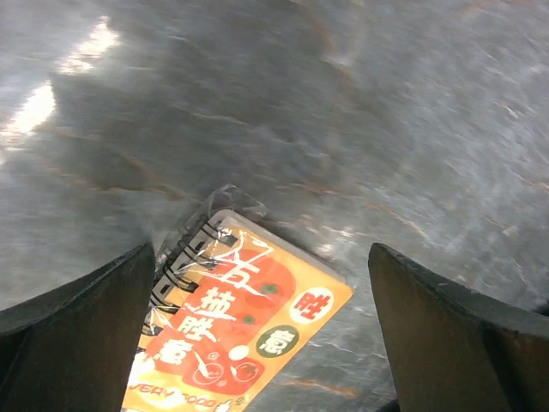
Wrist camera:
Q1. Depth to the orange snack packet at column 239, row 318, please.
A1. 16.5 centimeters from the camera.

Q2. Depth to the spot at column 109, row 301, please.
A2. 10.4 centimeters from the camera.

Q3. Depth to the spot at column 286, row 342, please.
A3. 18.2 centimeters from the camera.

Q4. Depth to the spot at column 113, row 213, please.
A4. 13.9 centimeters from the camera.

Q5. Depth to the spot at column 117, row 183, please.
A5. 13.4 centimeters from the camera.

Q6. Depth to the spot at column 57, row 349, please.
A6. 7.8 centimeters from the camera.

